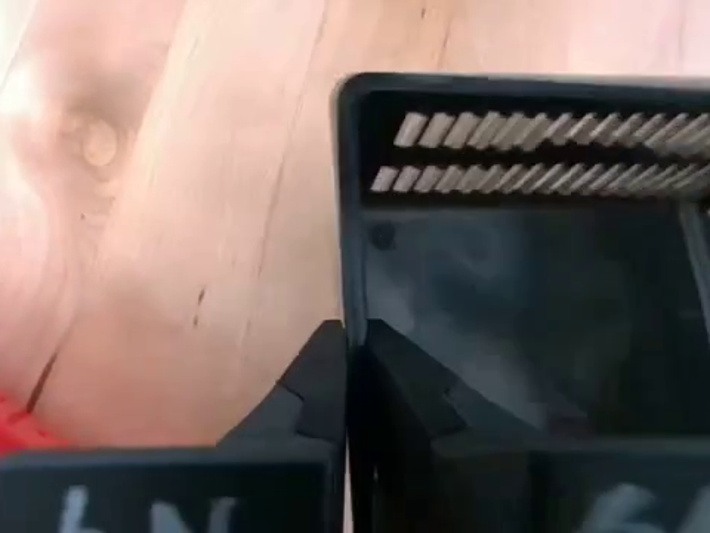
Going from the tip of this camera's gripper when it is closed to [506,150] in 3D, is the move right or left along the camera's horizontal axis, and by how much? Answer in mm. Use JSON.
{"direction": "right", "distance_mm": 40}

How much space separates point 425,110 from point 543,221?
0.074m

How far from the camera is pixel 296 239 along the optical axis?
15.5 centimetres

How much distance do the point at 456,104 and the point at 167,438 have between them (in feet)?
0.385

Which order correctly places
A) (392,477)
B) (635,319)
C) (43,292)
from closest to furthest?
(392,477) < (43,292) < (635,319)

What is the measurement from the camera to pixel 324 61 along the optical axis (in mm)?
171

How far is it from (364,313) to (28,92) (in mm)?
138

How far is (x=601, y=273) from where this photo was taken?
16.5 centimetres

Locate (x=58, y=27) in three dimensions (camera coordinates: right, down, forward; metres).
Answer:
(-0.101, -0.082, 0.154)

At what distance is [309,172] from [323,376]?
0.326ft

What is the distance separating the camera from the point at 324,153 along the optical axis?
0.163m

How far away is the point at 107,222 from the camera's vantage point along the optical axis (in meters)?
0.143

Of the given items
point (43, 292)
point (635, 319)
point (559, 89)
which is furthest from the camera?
point (635, 319)

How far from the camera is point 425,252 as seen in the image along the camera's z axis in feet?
0.504

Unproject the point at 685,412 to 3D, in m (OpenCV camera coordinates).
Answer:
(0.105, 0.047, 0.162)

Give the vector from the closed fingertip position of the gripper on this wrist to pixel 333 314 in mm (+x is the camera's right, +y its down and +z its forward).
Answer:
(-8, -4, 42)

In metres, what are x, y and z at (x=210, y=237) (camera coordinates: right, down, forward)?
(-0.046, -0.009, 0.149)

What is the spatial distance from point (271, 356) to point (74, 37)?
12.7cm

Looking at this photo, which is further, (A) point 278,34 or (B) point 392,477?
(A) point 278,34

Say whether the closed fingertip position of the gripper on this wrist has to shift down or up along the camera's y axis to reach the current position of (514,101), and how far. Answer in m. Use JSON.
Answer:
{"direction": "up", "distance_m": 0.056}

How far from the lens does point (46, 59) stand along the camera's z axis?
0.494 ft

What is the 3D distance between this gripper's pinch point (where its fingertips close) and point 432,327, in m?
0.047

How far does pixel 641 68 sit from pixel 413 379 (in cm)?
18.7

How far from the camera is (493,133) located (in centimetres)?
12.3

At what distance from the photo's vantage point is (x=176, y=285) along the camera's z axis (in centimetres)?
14.4

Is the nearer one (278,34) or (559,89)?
(559,89)
